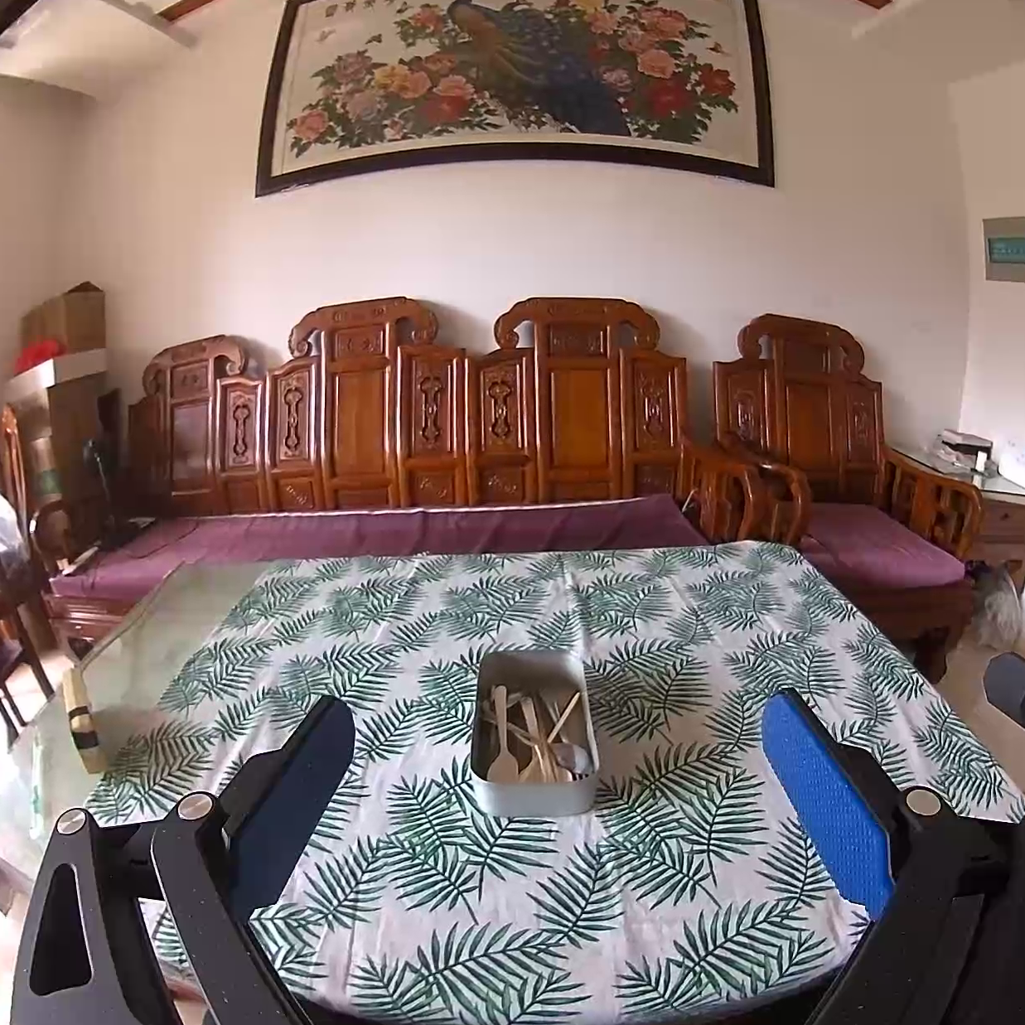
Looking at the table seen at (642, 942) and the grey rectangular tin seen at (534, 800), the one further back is the grey rectangular tin.
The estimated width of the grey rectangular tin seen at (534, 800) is 13.6 cm.
